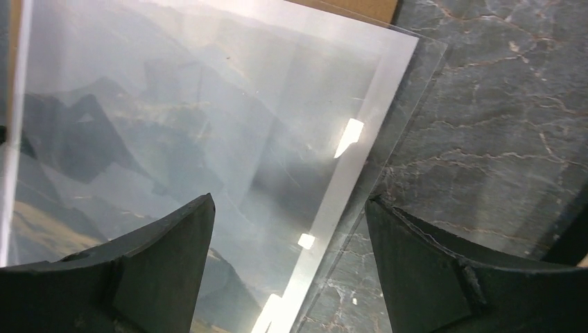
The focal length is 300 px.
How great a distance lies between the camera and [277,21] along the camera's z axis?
0.520 ft

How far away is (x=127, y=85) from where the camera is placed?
20.7 cm

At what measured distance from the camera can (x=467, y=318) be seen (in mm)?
64

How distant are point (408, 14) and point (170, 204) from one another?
7.06 inches

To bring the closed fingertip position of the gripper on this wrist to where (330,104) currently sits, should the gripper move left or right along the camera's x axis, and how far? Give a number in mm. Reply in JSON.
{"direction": "right", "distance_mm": 21}

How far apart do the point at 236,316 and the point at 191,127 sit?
0.125m

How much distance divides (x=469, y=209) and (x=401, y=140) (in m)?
0.044

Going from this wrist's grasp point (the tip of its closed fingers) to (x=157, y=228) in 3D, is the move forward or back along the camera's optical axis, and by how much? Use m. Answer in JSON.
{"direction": "back", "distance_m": 0.051}

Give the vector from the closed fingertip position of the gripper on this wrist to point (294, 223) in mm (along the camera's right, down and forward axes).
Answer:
(3, 15, 20)

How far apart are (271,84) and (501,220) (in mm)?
129

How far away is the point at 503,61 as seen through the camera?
0.124 m

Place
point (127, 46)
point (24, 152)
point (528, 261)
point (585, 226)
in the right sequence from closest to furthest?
point (528, 261)
point (585, 226)
point (127, 46)
point (24, 152)

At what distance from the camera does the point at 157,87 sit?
0.197 m

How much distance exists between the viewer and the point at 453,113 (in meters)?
0.133

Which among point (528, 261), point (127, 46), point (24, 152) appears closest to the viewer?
point (528, 261)

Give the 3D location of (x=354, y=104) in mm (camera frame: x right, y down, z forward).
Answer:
(31, -31, 148)

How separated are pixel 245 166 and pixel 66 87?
0.172m

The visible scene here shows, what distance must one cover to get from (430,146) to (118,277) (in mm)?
131

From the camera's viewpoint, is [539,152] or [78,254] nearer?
[78,254]

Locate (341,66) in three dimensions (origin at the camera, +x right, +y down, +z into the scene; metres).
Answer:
(0.024, -0.050, 0.149)

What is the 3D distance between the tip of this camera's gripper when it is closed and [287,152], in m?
0.030

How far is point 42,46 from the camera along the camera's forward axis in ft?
0.785

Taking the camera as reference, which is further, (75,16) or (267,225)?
(75,16)

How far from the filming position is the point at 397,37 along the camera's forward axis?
0.450 feet

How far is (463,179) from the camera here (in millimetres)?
135

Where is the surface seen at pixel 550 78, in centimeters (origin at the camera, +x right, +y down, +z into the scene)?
(10.3, -3.5, 11.9)
